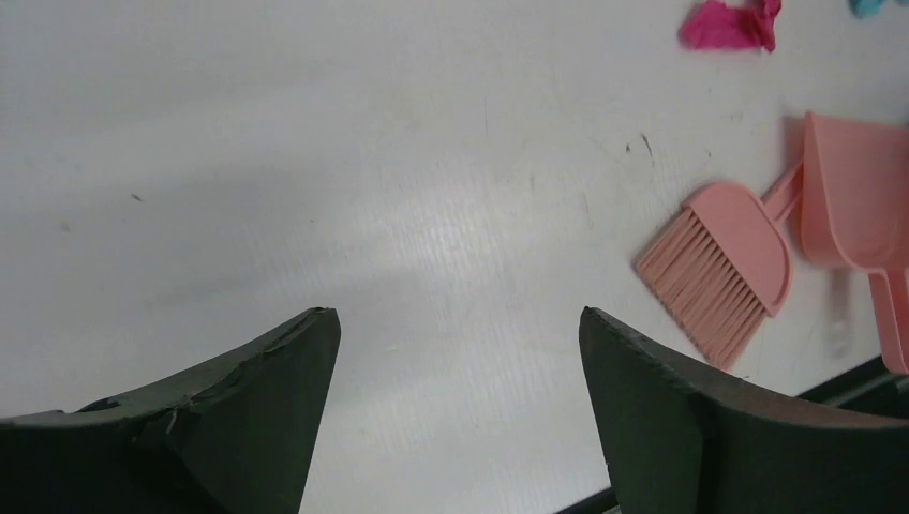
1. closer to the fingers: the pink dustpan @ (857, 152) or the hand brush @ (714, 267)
The hand brush.
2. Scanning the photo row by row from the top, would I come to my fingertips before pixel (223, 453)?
Yes.
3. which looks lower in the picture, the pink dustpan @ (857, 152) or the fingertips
The fingertips.
